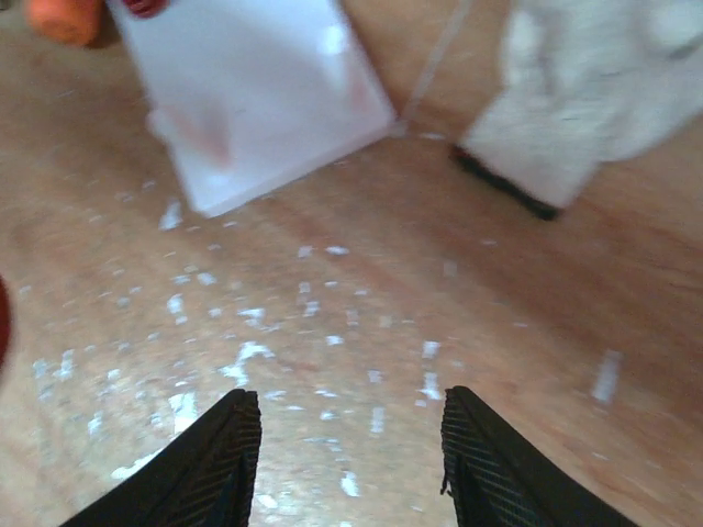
Query: You're looking through the wrist camera. How would you move to aim straight at the white plastic block? Use a full sentence.
Result: For a straight-on approach to the white plastic block, shift the end effector 2.2 in left and 1.8 in up.
Query: how far in front of the tool tip is the white plastic block, along the approach
Use a full sentence.
Result: Measured along the approach axis, the fingertips are short of the white plastic block by 7.2 in.
